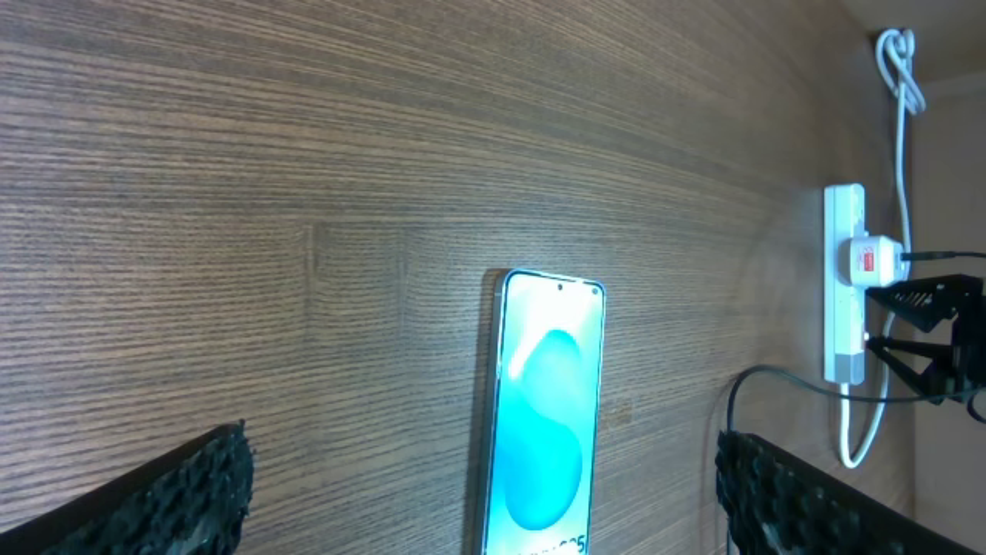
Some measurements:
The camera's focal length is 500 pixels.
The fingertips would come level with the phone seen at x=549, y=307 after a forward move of 13.8 cm.
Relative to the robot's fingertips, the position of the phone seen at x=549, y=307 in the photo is higher.
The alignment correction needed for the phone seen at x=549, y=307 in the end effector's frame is 2.7 cm right and 4.5 cm down.
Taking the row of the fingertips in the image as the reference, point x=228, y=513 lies below it.
